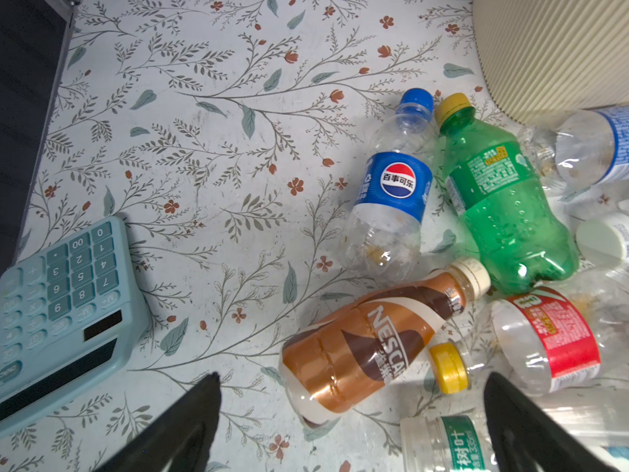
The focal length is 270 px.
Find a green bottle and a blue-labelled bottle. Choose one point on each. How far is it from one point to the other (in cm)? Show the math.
Green bottle: pixel (528, 251), depth ≈ 18.3 cm
Blue-labelled bottle: pixel (380, 238), depth ≈ 18.4 cm
Difference across the image ≈ 10.2 cm
Depth difference = 18.4 - 18.3 = 0.1 cm
Total distance = √(difference across the image² + depth difference²) = √(10.2² + 0.1²) = 10.2 cm
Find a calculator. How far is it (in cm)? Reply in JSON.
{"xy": [72, 320], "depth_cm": 22.3}
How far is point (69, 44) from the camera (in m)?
0.331
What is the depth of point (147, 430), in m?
0.068
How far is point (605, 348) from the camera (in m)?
0.161
